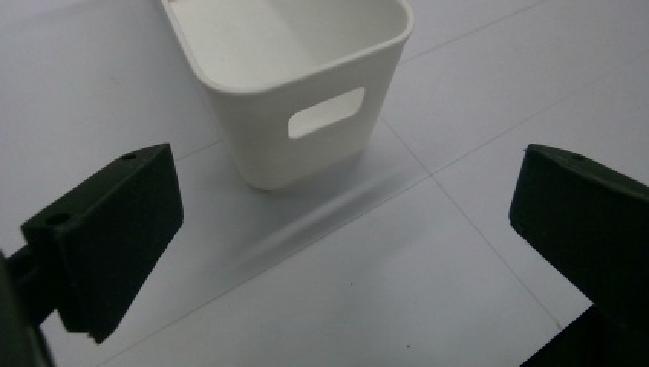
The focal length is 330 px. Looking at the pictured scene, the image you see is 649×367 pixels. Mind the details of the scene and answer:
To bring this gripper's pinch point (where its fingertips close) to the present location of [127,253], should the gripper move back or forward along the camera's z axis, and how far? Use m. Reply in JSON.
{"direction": "back", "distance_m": 0.040}

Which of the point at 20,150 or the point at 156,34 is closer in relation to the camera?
the point at 20,150

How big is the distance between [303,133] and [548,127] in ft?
0.614

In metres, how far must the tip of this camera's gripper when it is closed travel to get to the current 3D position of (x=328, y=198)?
0.098

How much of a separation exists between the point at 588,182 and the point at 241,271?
0.159 metres

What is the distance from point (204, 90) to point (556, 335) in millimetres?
207

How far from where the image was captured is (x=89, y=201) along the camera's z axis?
0.061 meters

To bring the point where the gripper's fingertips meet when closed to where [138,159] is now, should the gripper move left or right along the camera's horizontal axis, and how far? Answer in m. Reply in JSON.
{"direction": "left", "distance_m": 0.047}

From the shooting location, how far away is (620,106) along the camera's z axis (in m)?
0.249

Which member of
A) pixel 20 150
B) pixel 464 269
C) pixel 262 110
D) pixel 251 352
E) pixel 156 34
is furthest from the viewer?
pixel 156 34

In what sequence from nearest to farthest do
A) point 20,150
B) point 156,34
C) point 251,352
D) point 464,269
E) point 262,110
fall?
point 262,110 < point 251,352 < point 464,269 < point 20,150 < point 156,34

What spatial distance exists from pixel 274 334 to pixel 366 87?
0.424 feet

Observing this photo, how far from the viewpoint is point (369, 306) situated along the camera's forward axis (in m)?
0.175

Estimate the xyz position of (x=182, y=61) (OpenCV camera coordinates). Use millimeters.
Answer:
(-110, -95, 258)

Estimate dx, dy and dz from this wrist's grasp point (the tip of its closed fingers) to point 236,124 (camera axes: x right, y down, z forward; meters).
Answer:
(-0.042, -0.020, 0.032)

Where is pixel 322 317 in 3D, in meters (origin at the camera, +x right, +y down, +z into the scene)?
(-0.001, 0.069, 0.171)

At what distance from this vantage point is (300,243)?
7.50 inches

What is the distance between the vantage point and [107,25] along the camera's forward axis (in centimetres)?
27.6

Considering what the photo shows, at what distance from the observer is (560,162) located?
0.242 ft

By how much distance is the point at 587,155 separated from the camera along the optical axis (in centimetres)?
22.7

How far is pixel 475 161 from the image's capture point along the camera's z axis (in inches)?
8.73

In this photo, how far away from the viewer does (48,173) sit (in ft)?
0.681

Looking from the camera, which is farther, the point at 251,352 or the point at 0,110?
the point at 0,110

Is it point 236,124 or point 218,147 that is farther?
point 218,147

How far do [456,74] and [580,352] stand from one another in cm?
19.7

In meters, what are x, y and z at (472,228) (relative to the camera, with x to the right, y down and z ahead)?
(0.088, 0.027, 0.199)

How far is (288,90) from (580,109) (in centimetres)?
23.8
